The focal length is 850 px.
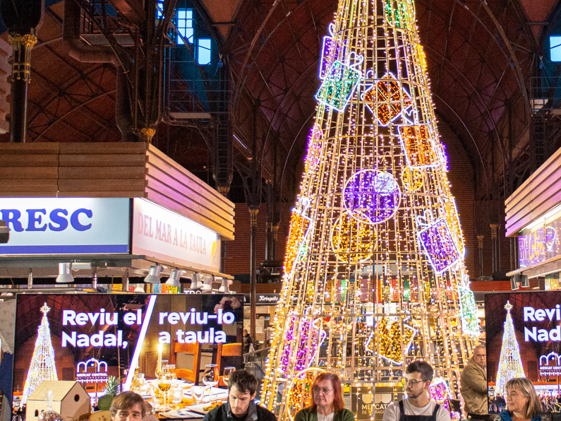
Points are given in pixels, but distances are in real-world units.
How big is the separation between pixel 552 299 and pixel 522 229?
26.2 ft

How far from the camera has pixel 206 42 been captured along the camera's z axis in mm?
22524

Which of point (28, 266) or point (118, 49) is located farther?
point (118, 49)

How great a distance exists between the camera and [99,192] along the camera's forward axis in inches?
427

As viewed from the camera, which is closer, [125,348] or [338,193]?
[125,348]

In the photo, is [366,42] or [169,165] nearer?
[366,42]

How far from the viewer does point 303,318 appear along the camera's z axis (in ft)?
28.0

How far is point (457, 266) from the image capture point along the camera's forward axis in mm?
8503

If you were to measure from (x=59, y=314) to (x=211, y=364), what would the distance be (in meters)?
1.91

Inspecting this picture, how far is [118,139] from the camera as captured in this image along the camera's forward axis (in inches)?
1068

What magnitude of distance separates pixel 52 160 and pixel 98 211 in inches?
33.3

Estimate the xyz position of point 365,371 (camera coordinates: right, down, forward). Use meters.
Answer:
(0.87, 1.62, 8.61)

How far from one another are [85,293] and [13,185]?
385 centimetres

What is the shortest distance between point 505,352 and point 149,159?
5.32 meters

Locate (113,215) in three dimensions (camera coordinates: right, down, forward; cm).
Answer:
(-210, 5, 1104)

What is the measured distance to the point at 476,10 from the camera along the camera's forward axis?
2071 cm

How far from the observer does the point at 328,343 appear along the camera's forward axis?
865 centimetres

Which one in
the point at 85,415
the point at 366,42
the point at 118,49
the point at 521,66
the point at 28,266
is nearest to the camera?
the point at 85,415

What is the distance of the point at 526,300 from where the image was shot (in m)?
8.10

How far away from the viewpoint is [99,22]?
49.9ft

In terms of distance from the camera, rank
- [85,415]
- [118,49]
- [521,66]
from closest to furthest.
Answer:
[85,415], [118,49], [521,66]

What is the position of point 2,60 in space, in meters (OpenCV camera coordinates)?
(-2.13, -1.16, 6.73)

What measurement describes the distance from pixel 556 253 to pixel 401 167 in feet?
17.9
